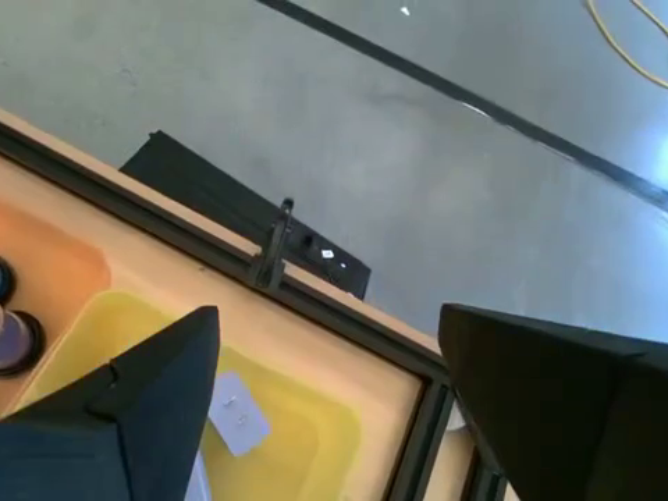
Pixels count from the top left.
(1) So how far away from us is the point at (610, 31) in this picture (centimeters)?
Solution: It's 203.1 cm away.
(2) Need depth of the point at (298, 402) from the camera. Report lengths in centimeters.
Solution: Around 33.4 cm.
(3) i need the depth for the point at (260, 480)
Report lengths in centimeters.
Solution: Around 31.0 cm.
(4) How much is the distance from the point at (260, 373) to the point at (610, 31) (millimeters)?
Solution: I'd say 2333 mm.
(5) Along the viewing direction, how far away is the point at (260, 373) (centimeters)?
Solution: Roughly 33.5 cm from the viewpoint.
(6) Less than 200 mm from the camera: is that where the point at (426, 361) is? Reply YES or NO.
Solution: NO
